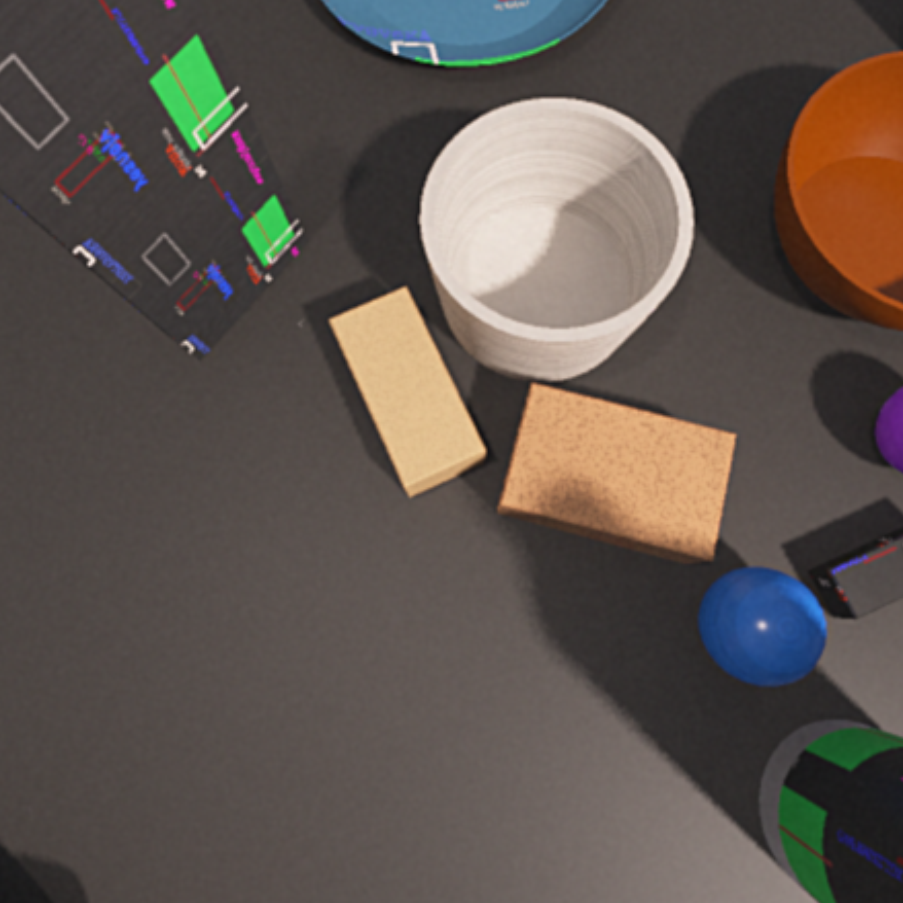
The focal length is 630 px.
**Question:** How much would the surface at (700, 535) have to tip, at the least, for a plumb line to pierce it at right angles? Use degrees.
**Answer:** 0

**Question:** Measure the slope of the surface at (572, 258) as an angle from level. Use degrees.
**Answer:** 0

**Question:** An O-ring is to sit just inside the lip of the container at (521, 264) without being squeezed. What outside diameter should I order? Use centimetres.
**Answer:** 9.0

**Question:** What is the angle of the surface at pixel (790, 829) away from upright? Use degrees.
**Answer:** 0

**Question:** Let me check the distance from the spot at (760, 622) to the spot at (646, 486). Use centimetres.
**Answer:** 6.0

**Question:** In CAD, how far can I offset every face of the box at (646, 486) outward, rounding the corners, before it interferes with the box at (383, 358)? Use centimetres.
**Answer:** 1.1

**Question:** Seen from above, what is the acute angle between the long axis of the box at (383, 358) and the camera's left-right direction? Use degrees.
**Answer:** 65

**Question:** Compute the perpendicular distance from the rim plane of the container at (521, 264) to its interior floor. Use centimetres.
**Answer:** 5.5

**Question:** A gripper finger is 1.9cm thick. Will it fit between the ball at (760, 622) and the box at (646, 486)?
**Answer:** No.

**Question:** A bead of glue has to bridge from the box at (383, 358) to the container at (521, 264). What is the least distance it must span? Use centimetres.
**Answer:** 1.1

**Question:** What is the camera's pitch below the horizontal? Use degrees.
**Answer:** 77

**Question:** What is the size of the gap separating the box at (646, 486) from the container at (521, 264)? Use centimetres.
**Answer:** 0.8

